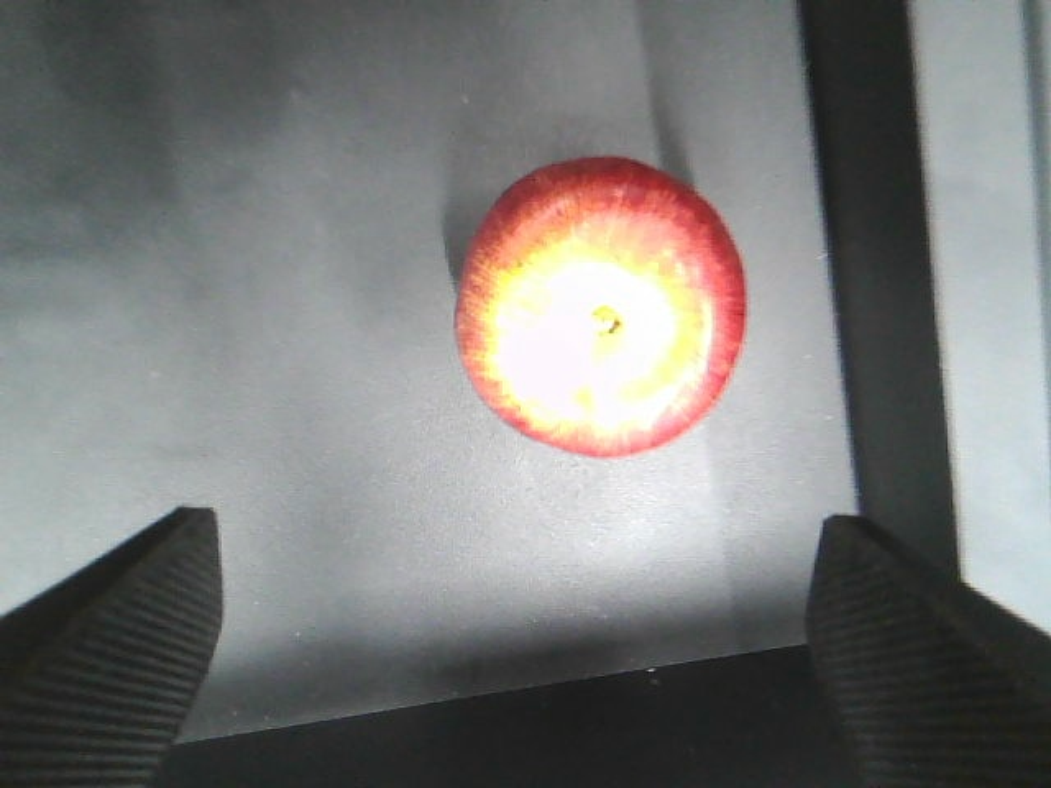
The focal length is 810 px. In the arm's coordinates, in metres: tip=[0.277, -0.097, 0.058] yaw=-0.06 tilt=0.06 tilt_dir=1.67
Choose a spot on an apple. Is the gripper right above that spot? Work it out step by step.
Apple: pixel (600, 304)
Spot straight below the gripper: (534, 389)
Error right in the image ≈ 0.015 m
Error up in the image ≈ 0.021 m
Image right, in the arm's axes = (cos(yaw), sin(yaw)) = (cos(-0.06), sin(-0.06)) = (0.998, -0.060)
Image up, in the arm's axes = (-sin(yaw), cos(yaw)) = (0.060, 0.998)
Move = error right × image right + error up × image up = 0.015 × (0.998, -0.060) + 0.021 × (0.060, 0.998) = (0.016, 0.020) m
Goal = tip + move = (0.277, -0.097) + (0.016, 0.020) = (0.293, -0.077) m
Length of the move = √(0.016² + 0.020²) = 0.026 m
Lined up (within 0.02 m)? 0.026 ≥ 0.02, so no
